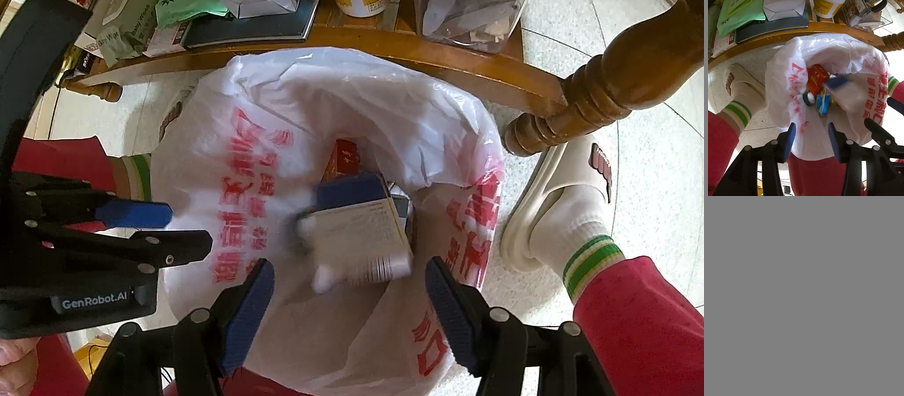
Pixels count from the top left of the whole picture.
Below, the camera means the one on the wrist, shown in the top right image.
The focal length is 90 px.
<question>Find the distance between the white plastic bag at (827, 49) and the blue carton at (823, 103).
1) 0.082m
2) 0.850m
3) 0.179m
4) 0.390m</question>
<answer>3</answer>
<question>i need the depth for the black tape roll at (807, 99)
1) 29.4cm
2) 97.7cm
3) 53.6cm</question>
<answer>1</answer>
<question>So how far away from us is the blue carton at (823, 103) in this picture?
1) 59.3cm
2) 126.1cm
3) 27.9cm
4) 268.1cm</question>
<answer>3</answer>
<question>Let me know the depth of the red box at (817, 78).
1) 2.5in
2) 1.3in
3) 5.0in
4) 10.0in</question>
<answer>4</answer>
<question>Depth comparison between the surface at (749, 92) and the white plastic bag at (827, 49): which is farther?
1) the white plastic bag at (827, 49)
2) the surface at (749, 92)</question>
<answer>2</answer>
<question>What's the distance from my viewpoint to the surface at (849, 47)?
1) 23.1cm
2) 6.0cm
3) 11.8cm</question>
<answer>3</answer>
